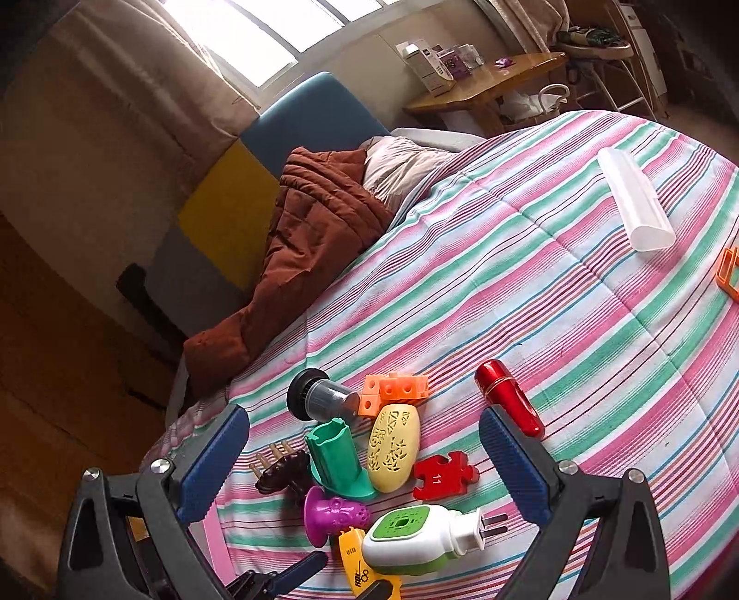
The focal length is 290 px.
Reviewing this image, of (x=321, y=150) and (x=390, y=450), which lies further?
(x=321, y=150)

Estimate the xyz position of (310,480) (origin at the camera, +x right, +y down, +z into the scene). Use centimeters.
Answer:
(-5.2, 15.7, 24.7)

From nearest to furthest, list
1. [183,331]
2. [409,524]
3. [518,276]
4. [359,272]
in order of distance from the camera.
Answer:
[409,524]
[518,276]
[359,272]
[183,331]

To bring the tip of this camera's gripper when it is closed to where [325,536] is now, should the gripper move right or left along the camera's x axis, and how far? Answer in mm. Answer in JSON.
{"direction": "left", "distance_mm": 31}

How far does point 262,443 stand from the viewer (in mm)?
329

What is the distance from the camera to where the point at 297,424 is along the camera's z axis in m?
0.311

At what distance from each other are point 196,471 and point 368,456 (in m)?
0.165

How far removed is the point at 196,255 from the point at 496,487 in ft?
3.484

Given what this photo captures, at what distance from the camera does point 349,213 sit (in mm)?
430

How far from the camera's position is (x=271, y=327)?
0.441 metres

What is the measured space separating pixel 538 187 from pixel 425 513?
0.354 m

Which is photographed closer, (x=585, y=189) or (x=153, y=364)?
(x=585, y=189)

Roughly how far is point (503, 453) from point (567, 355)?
0.441ft

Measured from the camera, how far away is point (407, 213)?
0.428 metres

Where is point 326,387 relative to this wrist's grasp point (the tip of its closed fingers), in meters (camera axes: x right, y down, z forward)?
(-0.035, 0.025, 0.131)

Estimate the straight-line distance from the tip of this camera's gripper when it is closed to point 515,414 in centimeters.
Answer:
10.2

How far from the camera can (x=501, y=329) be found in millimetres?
220

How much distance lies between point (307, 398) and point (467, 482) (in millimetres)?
163

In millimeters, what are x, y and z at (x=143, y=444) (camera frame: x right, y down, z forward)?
(-1032, 574, 946)

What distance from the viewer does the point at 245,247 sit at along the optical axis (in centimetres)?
88.2

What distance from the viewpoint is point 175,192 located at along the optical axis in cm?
87.3

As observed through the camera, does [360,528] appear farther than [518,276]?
No

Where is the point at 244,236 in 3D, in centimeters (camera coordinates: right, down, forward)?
(-40.0, -28.9, 86.3)

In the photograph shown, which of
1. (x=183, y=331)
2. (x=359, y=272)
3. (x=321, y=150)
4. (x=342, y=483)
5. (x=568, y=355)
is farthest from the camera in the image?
(x=183, y=331)

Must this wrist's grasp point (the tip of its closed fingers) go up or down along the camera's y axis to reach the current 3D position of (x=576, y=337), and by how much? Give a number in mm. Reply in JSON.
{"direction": "up", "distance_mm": 25}

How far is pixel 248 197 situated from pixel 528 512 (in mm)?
967

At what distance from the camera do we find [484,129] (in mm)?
613
